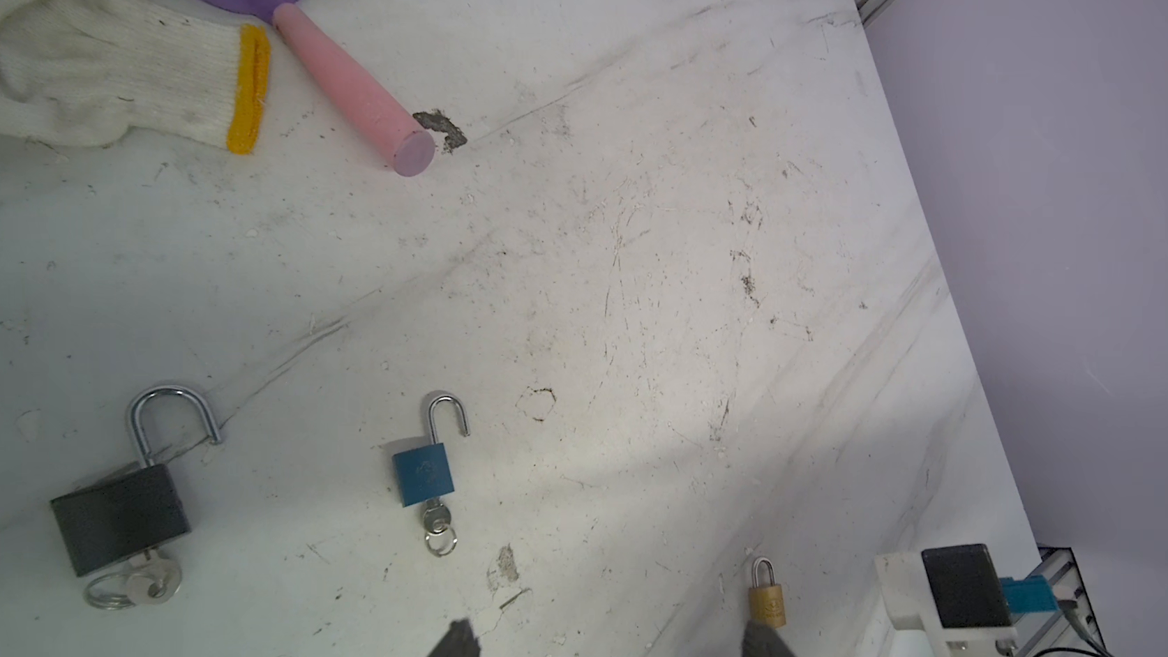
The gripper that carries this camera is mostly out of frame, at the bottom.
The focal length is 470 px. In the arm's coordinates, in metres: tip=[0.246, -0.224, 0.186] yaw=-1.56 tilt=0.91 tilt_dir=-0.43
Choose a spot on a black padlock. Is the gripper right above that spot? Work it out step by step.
Black padlock: at (121, 514)
Where the gripper would land: (449, 597)
Error right in the image: about -0.125 m
Error up in the image: about 0.033 m
Image right, in the arm's axes = (cos(yaw), sin(yaw)) = (cos(-1.56), sin(-1.56)) = (0.011, -1.000)
Image up, in the arm's axes = (-sin(yaw), cos(yaw)) = (1.000, 0.011)
Move = error right * image right + error up * image up = -0.125 * (0.011, -1.000) + 0.033 * (1.000, 0.011) = (0.032, 0.125) m
Goal = tip + move = (0.246, -0.224) + (0.032, 0.125) = (0.278, -0.099) m
Distance to move = sqrt(0.032^2 + 0.125^2) = 0.129 m
Lined up (within 0.02 m)? 0.129 >= 0.02, so no
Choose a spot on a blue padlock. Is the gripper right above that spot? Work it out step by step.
Blue padlock: at (424, 471)
Where the gripper would land: (449, 597)
Error right in the image: about -0.019 m
Error up in the image: about 0.055 m
Image right, in the arm's axes = (cos(yaw), sin(yaw)) = (cos(-1.56), sin(-1.56)) = (0.011, -1.000)
Image up, in the arm's axes = (-sin(yaw), cos(yaw)) = (1.000, 0.011)
Move = error right * image right + error up * image up = -0.019 * (0.011, -1.000) + 0.055 * (1.000, 0.011) = (0.055, 0.020) m
Goal = tip + move = (0.246, -0.224) + (0.055, 0.020) = (0.301, -0.204) m
Distance to move = sqrt(0.055^2 + 0.020^2) = 0.059 m
Lined up (within 0.02 m)? 0.059 >= 0.02, so no
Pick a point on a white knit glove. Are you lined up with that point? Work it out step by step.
White knit glove: at (118, 66)
Where the gripper would land: (449, 597)
Error right in the image: about -0.167 m
Error up in the image: about 0.214 m
Image right, in the arm's axes = (cos(yaw), sin(yaw)) = (cos(-1.56), sin(-1.56)) = (0.011, -1.000)
Image up, in the arm's axes = (-sin(yaw), cos(yaw)) = (1.000, 0.011)
Move = error right * image right + error up * image up = -0.167 * (0.011, -1.000) + 0.214 * (1.000, 0.011) = (0.212, 0.169) m
Goal = tip + move = (0.246, -0.224) + (0.212, 0.169) = (0.458, -0.055) m
Distance to move = sqrt(0.212^2 + 0.169^2) = 0.271 m
Lined up (within 0.02 m)? 0.271 >= 0.02, so no
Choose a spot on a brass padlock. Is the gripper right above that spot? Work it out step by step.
Brass padlock: at (766, 601)
Where the gripper would land: (449, 597)
Error right in the image: about 0.204 m
Error up in the image: about -0.010 m
Image right, in the arm's axes = (cos(yaw), sin(yaw)) = (cos(-1.56), sin(-1.56)) = (0.011, -1.000)
Image up, in the arm's axes = (-sin(yaw), cos(yaw)) = (1.000, 0.011)
Move = error right * image right + error up * image up = 0.204 * (0.011, -1.000) + (-0.010) * (1.000, 0.011) = (-0.008, -0.204) m
Goal = tip + move = (0.246, -0.224) + (-0.008, -0.204) = (0.238, -0.428) m
Distance to move = sqrt((-0.008)^2 + (-0.204)^2) = 0.204 m
Lined up (within 0.02 m)? 0.204 >= 0.02, so no
